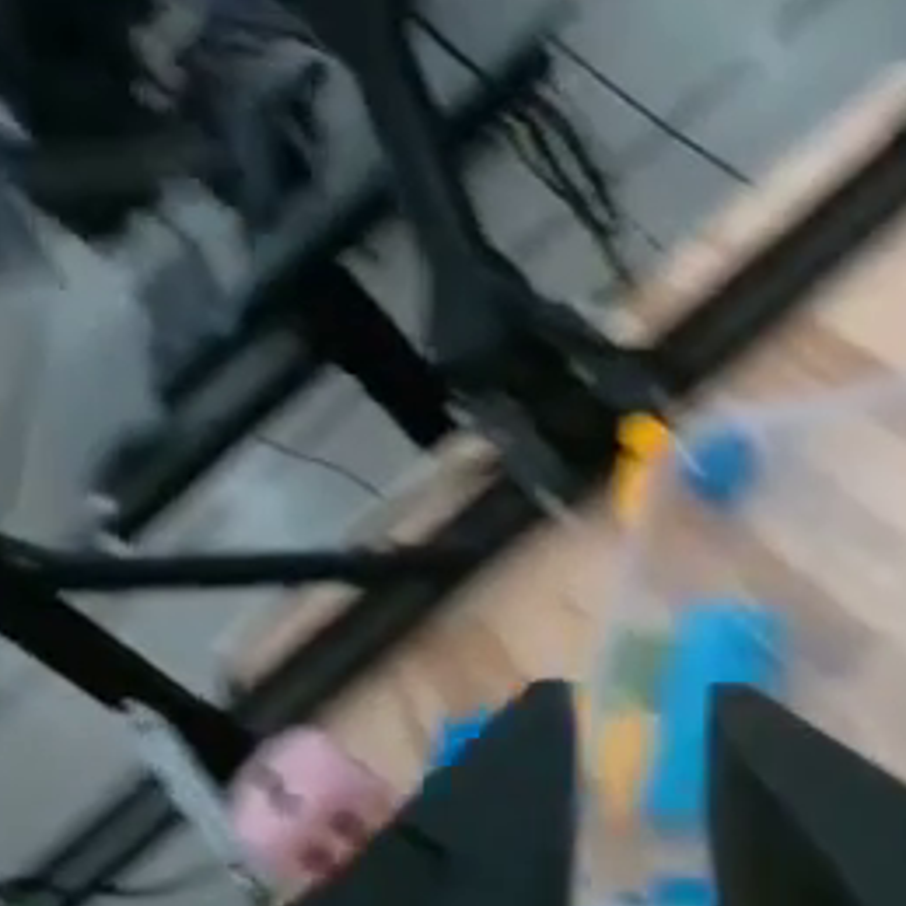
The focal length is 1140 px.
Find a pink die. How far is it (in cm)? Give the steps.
Pixel: (313, 802)
Edge pixels: (250, 858), (352, 756)
Apparent size = √((352 − 250)² + (858 − 756)²) = 144 px
Physical size ≈ 8.3 cm
Depth = focal length × physical size ÷ apparent size = 1140 × 8.3 ÷ 144 = 65.7 cm
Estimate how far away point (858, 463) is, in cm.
69.2
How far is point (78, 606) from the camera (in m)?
0.80
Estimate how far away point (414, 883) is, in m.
0.07
